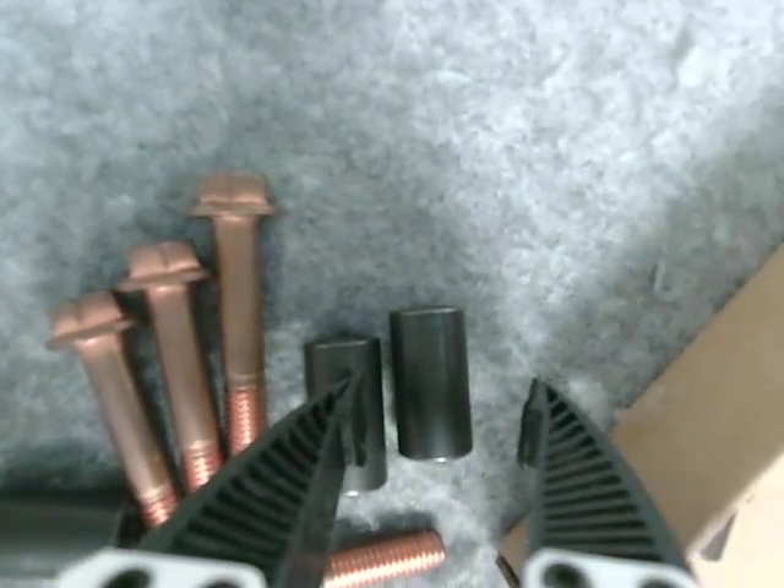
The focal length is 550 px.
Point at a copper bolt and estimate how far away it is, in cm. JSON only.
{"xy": [88, 324], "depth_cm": 11.3}
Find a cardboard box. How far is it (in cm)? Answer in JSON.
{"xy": [701, 437], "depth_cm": 12.4}
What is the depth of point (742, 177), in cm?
13.7
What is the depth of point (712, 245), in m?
0.138
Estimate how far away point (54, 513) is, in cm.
11.3
